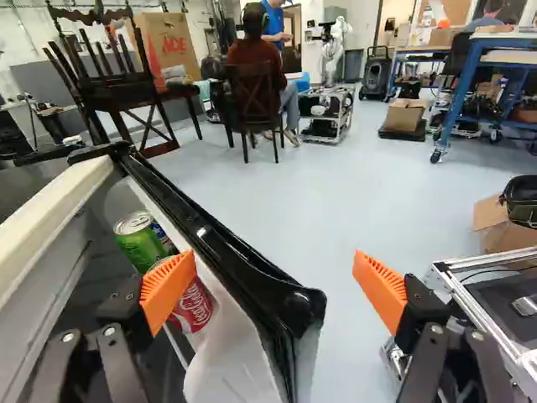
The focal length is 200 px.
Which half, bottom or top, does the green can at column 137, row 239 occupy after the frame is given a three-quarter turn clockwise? bottom
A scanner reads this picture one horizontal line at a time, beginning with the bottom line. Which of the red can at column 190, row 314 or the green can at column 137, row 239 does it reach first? the red can
